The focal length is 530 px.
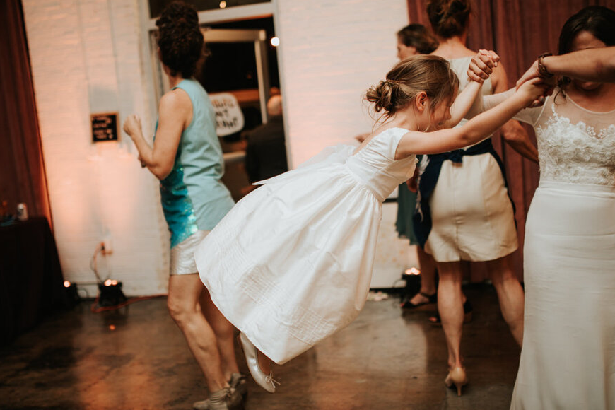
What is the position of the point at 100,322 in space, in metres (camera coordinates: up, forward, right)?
(-0.94, 4.23, -1.66)

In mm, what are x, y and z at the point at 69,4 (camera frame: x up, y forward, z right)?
(1730, 4518, -2054)

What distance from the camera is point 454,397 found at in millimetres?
2583

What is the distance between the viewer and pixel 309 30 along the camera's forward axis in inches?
165

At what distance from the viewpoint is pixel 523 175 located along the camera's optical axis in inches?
157

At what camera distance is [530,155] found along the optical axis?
2.39 m

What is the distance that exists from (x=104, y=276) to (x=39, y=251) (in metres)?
0.61

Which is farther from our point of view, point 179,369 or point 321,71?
point 321,71

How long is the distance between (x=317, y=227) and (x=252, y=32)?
3137 mm

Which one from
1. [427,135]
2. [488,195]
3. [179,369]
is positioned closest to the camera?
[427,135]

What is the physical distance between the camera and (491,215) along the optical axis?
8.15 ft

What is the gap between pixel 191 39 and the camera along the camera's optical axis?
2403 mm

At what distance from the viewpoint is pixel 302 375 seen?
9.83 feet

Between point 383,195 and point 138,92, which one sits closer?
point 383,195

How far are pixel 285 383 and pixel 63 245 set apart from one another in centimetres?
292

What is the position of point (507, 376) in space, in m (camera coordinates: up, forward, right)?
(-0.87, 2.73, 1.02)

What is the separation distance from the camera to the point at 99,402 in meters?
2.90

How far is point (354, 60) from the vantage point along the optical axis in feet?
13.6

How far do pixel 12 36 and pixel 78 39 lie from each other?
589 mm

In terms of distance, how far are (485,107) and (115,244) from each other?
3649mm

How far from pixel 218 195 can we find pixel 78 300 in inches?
117

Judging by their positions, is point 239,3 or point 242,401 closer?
point 242,401

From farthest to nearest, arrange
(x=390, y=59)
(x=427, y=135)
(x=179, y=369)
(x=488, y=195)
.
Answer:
(x=390, y=59), (x=179, y=369), (x=488, y=195), (x=427, y=135)
